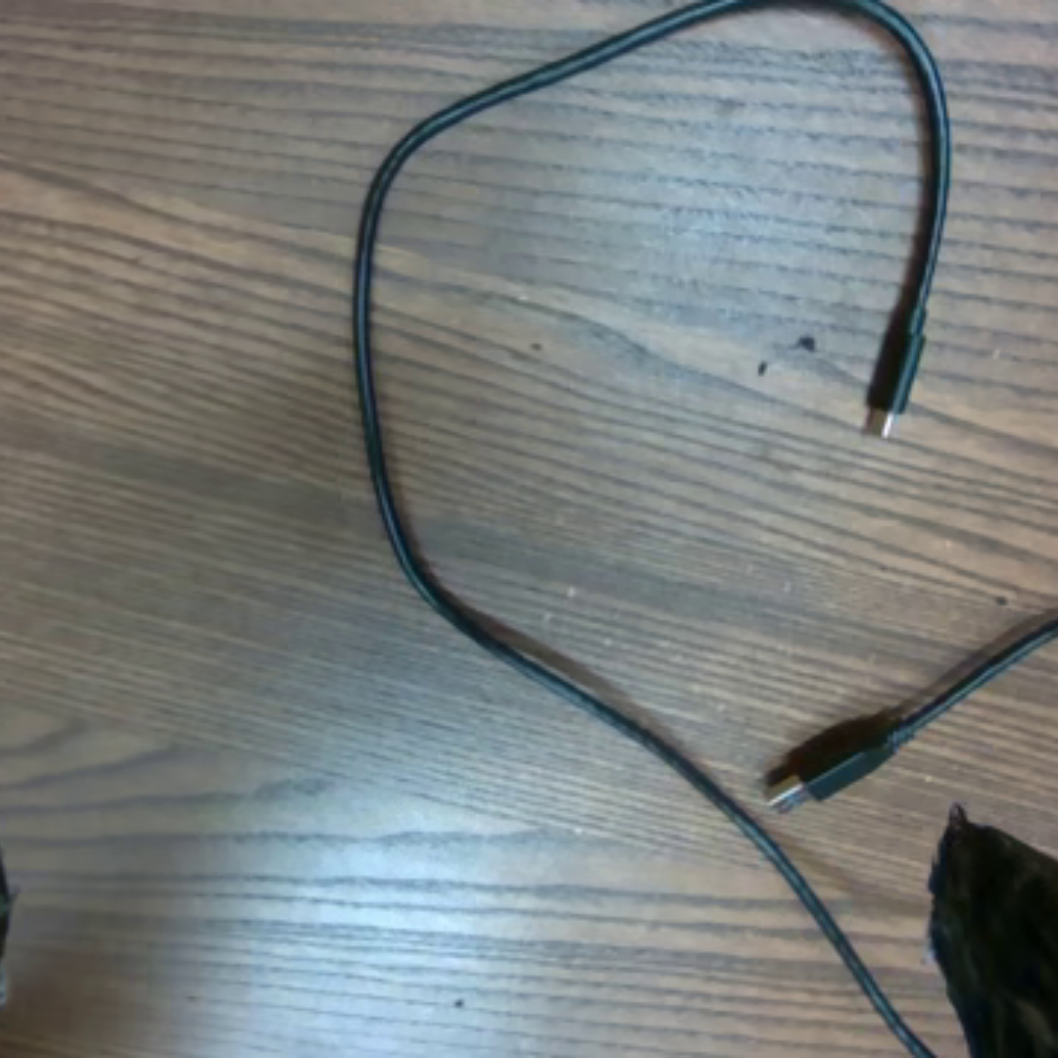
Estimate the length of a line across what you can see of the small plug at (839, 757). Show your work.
Real size ≈ 4.3 cm
Endpoints: (769, 793), (892, 731)
Size in pixels = √((892 - 769)² + (793 - 731)²) = 138 px
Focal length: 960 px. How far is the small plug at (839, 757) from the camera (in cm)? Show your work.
Depth = focal length · real size / size in pixels = 960 · 4.3 / 138 = 29.9 cm
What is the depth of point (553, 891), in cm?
31.5
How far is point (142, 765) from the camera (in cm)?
30.8
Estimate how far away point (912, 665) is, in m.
0.293
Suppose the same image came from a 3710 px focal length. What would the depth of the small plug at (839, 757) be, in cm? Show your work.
Depth = focal length · real size / size in pixels = 3710 · 4.3 / 138 = 115.6 cm
